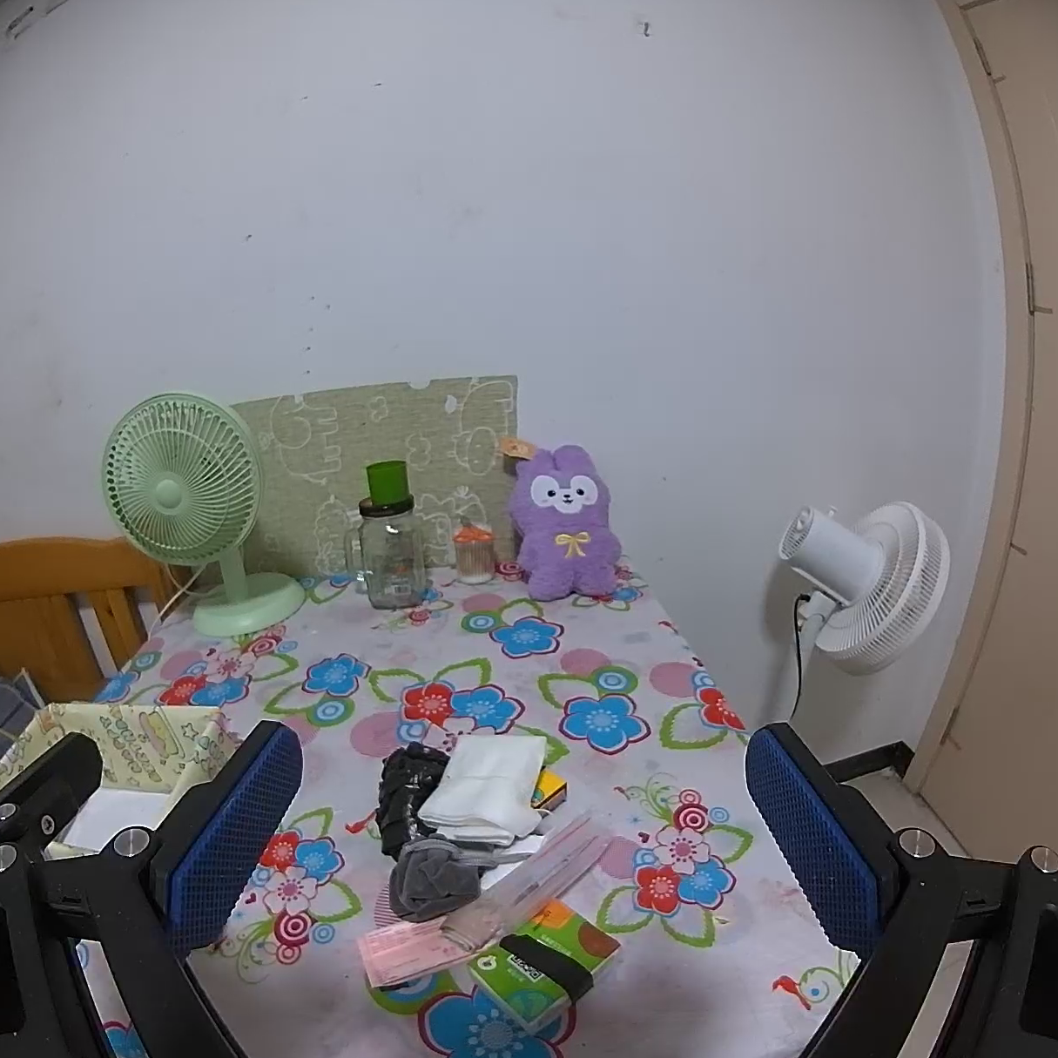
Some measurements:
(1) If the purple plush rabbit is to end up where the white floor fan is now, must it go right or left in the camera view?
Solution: Right
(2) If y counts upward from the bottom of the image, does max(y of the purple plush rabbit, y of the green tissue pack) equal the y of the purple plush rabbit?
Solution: Yes
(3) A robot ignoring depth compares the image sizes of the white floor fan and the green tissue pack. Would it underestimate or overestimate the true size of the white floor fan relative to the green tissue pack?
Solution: Underestimate
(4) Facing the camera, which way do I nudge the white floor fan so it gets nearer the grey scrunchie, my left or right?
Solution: Right
